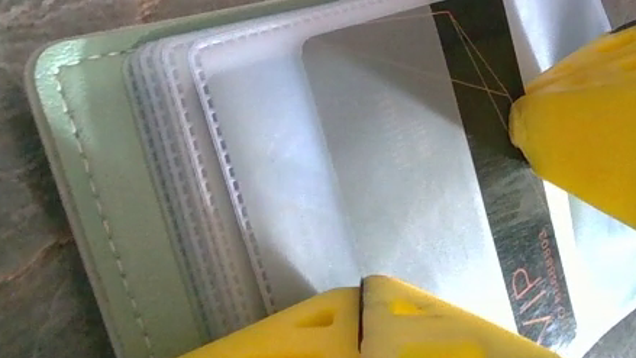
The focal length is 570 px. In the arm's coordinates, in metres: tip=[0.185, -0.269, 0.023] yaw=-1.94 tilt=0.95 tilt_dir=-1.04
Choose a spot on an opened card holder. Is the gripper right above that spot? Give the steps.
Opened card holder: pixel (89, 155)
Where the gripper would land: (313, 303)
Offset right in the picture: about -0.043 m
Offset up in the picture: about 0.023 m
Picture right, in the arm's axes = (cos(yaw), sin(yaw)) = (cos(-1.94), sin(-1.94)) = (-0.361, -0.933)
Picture up, in the arm's axes = (-sin(yaw), cos(yaw)) = (0.933, -0.361)
Move = offset right * picture right + offset up * picture up = -0.043 * (-0.361, -0.933) + 0.023 * (0.933, -0.361) = (0.037, 0.032) m
New position = tip + move = (0.185, -0.269) + (0.037, 0.032) = (0.222, -0.237) m
Distance to move = sqrt(0.037^2 + 0.032^2) = 0.049 m
Lined up (within 0.02 m)? 0.049 >= 0.02, so no
